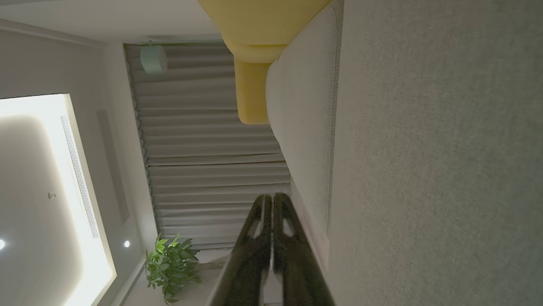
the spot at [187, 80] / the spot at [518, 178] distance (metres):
3.86
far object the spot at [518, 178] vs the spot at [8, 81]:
spot at [8, 81]
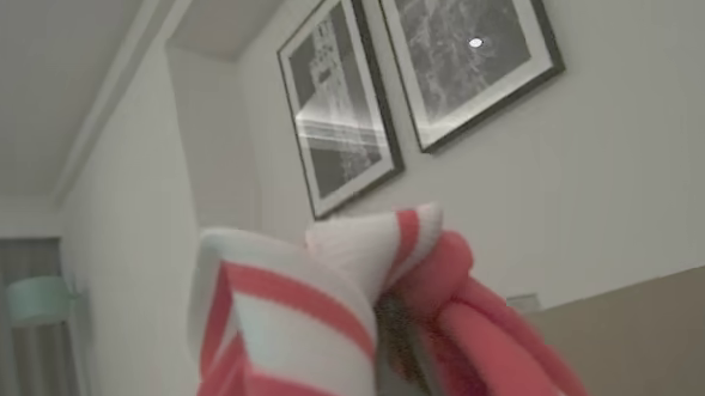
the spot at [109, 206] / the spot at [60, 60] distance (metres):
0.67
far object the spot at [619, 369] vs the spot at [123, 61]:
spot at [123, 61]
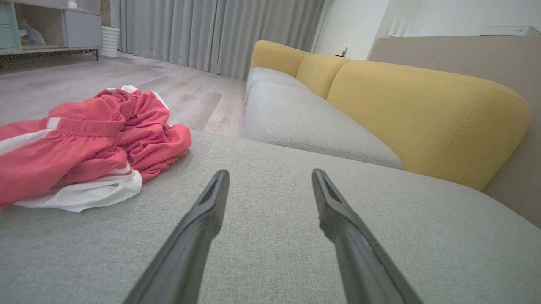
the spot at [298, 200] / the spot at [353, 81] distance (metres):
1.26
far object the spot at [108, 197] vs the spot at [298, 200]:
spot at [298, 200]
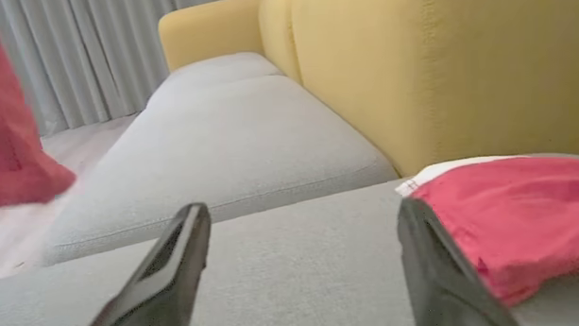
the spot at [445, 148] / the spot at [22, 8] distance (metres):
3.71
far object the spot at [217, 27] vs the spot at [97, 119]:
spot at [97, 119]
